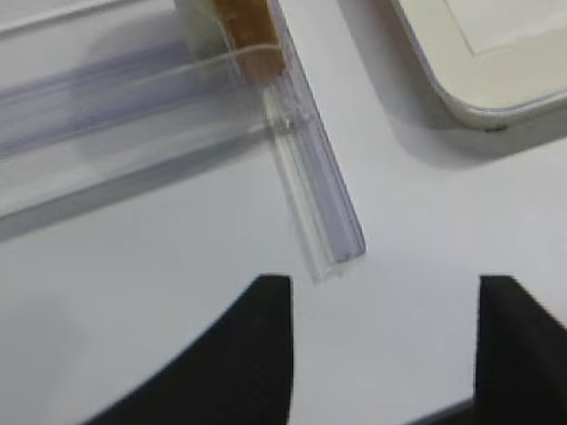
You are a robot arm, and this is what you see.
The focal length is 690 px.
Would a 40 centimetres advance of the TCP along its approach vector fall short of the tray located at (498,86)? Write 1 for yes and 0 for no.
0
